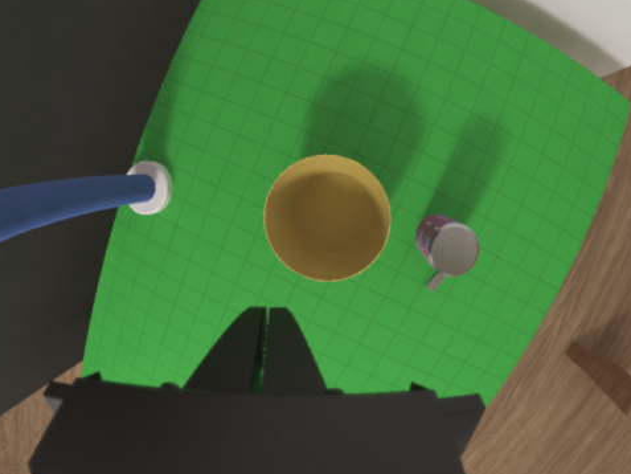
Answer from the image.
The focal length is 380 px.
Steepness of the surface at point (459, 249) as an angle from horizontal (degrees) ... 0
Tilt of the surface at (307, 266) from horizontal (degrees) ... 82
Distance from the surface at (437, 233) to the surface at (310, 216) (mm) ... 202
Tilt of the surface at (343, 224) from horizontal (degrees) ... 0
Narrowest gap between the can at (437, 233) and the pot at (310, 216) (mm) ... 49
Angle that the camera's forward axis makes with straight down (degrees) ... 11
